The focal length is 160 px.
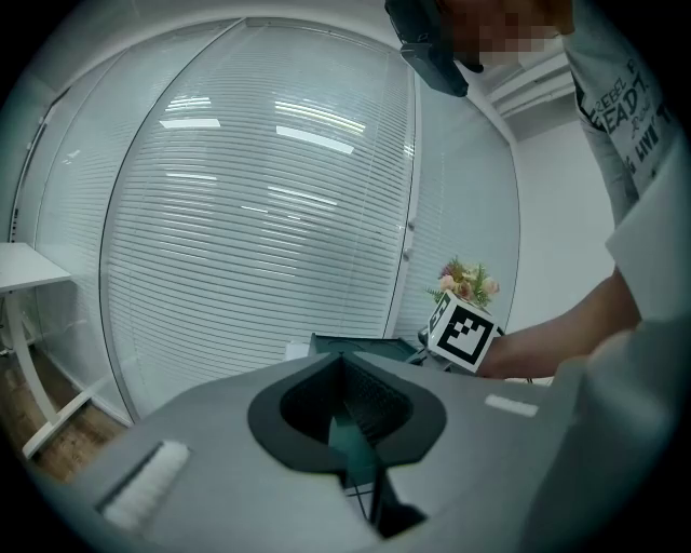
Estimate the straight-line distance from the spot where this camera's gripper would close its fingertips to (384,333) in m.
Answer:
0.476

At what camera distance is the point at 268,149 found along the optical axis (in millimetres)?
395

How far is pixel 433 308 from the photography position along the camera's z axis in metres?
0.616

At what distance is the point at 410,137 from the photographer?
527 mm

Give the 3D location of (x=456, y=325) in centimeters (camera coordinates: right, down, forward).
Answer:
(12.1, 5.5, 15.1)

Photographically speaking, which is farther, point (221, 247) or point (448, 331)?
point (221, 247)

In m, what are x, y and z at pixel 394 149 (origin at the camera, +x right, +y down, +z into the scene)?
(0.193, -0.476, 0.515)

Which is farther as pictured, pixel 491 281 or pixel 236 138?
pixel 236 138

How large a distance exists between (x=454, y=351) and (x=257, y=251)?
18.71 inches

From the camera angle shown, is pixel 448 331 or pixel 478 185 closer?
pixel 448 331

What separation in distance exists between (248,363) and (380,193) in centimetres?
70.1

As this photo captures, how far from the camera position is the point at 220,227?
38.2 cm

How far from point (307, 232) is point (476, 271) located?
0.450 metres

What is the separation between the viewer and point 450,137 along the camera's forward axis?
0.599m

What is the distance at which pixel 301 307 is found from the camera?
47.0 cm

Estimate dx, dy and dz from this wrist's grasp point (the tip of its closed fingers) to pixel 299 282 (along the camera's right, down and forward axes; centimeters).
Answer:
(-13.6, -3.1, 35.4)

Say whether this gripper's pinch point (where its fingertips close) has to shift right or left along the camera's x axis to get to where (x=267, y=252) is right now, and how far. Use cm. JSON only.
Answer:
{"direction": "left", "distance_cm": 22.2}

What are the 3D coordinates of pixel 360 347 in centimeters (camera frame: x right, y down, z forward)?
(3.7, 16.3, 34.7)

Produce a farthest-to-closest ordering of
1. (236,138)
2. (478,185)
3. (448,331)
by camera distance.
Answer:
(478,185) → (236,138) → (448,331)

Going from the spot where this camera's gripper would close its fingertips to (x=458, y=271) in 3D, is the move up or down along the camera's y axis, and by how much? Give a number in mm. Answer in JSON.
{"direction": "up", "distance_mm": 61}

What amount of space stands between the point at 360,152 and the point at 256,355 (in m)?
0.744

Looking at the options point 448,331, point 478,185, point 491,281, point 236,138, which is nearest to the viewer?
point 448,331

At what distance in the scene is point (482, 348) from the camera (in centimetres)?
13.4

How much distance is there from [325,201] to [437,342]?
0.455m

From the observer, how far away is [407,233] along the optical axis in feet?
1.728

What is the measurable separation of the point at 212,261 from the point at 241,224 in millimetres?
135

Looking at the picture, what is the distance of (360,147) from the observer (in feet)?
1.566
